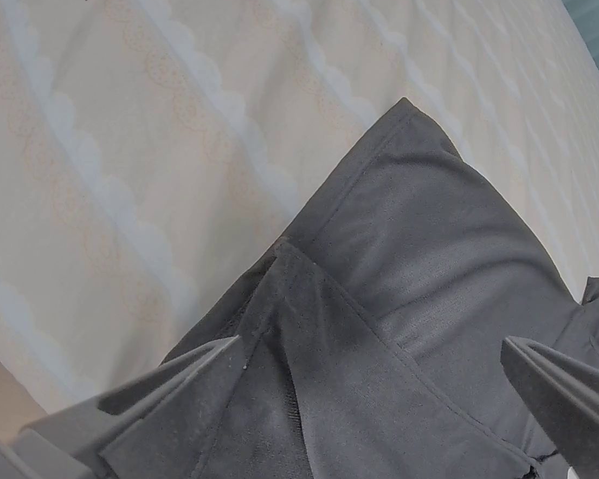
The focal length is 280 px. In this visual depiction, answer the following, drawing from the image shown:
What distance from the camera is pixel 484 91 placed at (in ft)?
0.74

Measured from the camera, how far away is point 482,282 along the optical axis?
0.19m

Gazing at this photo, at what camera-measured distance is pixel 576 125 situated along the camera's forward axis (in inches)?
12.95

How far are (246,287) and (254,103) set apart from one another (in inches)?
3.96

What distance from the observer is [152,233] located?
0.14 m

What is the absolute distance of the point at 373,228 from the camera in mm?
167

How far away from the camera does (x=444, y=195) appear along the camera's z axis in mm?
181

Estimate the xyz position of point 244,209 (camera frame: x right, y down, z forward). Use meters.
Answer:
(-0.029, -0.015, 0.150)

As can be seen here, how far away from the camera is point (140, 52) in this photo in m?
0.13

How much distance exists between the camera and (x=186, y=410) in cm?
7.1

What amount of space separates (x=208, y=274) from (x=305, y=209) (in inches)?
2.44

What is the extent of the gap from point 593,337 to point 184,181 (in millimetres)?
557

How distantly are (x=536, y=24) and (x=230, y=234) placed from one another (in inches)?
25.77

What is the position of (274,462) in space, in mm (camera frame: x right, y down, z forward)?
(-20, 122, 137)

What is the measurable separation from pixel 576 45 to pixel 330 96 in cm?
94.8

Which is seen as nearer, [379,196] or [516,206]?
[379,196]

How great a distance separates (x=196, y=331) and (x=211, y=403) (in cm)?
5.8

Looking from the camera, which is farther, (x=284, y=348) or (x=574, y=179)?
(x=574, y=179)

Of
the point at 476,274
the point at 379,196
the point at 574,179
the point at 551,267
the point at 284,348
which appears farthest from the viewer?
the point at 574,179

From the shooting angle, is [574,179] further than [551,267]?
Yes

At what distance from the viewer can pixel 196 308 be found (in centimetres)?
14.0

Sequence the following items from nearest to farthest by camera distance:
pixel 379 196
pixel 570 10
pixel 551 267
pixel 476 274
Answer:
pixel 379 196
pixel 476 274
pixel 551 267
pixel 570 10

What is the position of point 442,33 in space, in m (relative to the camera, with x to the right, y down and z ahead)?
(0.132, -0.204, 0.209)
